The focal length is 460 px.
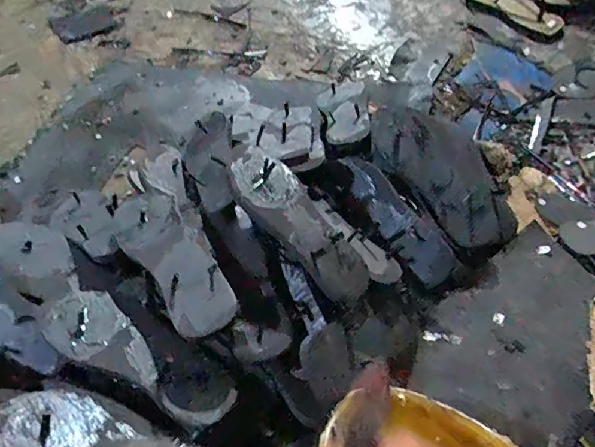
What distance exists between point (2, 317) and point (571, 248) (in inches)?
30.02

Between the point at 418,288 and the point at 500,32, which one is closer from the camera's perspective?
the point at 418,288

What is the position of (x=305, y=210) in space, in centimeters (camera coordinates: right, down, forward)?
(1.0, -1.6, 54.8)

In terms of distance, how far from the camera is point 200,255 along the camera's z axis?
52.0cm

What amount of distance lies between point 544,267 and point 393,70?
511 millimetres

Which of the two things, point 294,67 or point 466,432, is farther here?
point 294,67

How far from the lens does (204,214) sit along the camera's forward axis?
1.917ft

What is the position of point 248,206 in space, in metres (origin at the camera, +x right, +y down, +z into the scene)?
(-0.056, -0.020, 0.524)

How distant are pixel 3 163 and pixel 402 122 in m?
0.722

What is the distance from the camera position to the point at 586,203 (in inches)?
28.39

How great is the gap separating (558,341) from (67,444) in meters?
0.560

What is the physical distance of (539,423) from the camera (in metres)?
0.512

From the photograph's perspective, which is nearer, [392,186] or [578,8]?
[392,186]

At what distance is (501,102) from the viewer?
866mm

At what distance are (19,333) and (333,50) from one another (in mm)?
807

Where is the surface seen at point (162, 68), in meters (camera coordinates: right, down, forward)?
(-0.300, -0.346, 1.014)

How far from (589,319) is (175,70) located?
89.5 cm

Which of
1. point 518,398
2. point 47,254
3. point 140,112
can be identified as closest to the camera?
point 518,398

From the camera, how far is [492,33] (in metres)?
0.995

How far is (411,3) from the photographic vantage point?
1.102 m

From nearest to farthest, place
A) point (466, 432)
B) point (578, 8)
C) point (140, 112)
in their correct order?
point (466, 432)
point (140, 112)
point (578, 8)

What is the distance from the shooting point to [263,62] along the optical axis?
1.014 metres

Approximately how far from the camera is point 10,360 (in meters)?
0.508
